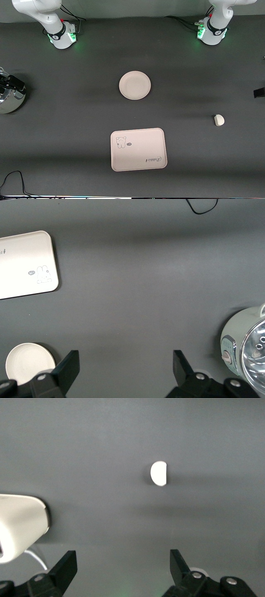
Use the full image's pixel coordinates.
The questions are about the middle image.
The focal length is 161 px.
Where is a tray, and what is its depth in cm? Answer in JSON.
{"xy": [24, 265], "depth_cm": 60.0}
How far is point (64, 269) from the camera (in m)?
0.593
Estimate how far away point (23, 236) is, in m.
0.591
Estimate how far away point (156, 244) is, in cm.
56.1
